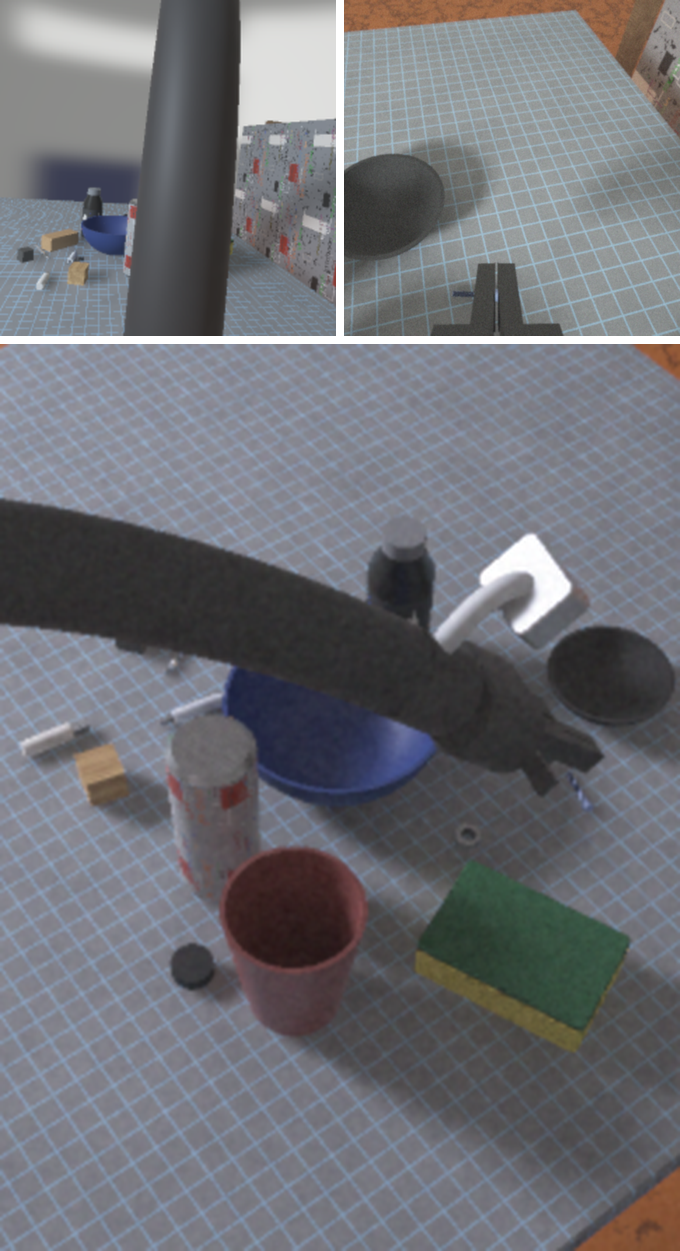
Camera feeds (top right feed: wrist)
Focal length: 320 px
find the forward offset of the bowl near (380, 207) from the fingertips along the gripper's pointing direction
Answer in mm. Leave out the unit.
95

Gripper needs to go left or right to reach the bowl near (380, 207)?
left

